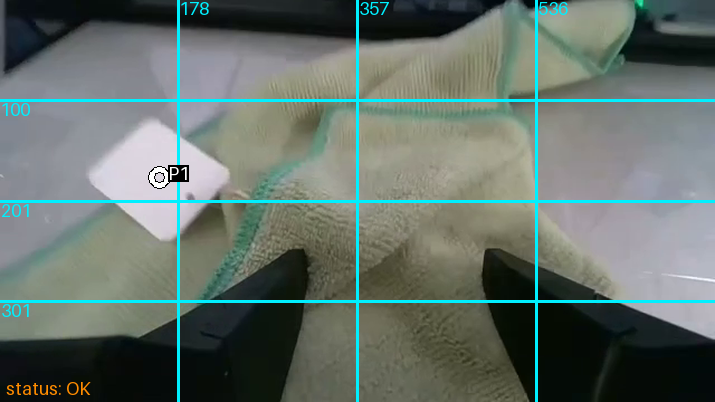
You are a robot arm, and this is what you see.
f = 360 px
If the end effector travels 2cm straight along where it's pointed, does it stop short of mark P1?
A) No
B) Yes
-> B
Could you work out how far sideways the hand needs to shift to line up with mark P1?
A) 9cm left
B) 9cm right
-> A
